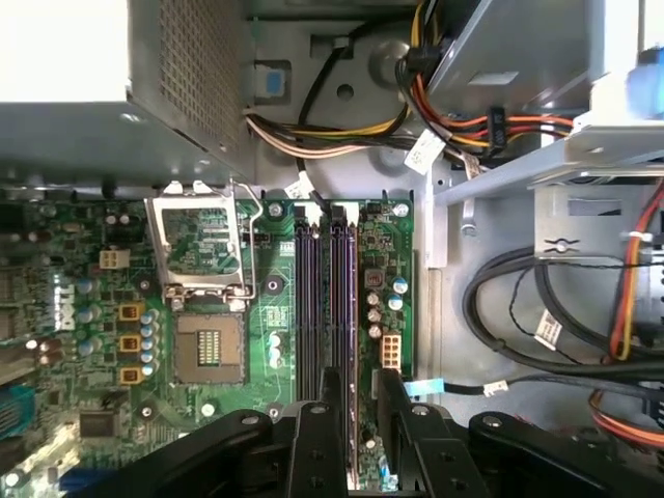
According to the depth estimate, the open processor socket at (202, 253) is 0.236 meters from the camera.
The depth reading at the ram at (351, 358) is 0.229 meters.
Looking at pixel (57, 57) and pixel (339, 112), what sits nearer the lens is pixel (57, 57).
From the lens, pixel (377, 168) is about 0.245 meters away.
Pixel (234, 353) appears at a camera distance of 0.236 meters.
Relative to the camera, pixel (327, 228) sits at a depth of 0.229 meters.
